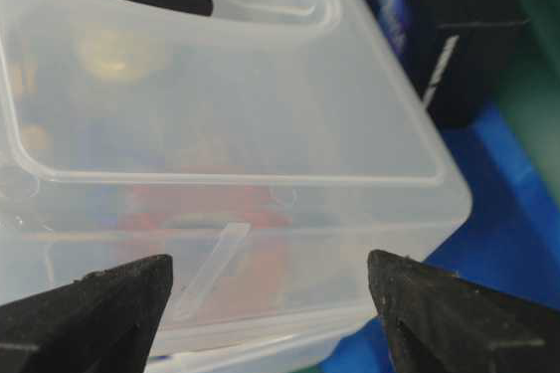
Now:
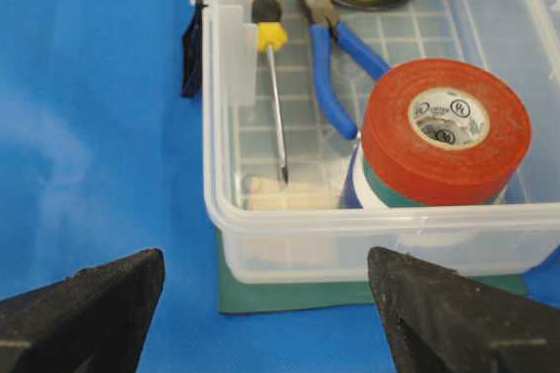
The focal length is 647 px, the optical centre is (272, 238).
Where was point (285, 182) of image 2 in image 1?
hidden
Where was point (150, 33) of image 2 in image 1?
out of view
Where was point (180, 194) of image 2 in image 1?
out of view
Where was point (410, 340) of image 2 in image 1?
on the gripper
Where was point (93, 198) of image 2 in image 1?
out of view
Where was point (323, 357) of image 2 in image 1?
out of view
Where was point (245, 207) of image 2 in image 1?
hidden
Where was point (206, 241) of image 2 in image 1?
out of view
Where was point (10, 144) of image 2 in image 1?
out of view
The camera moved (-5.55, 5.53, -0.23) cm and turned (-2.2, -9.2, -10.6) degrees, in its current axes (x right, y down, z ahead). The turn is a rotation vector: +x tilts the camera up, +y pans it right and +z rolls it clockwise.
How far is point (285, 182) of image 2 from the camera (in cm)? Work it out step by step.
Match in image 1: hidden, so can't triangulate
Depth ≈ 38.1 cm
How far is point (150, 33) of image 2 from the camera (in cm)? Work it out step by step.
Match in image 1: out of view, so can't triangulate
Depth ≈ 44.5 cm
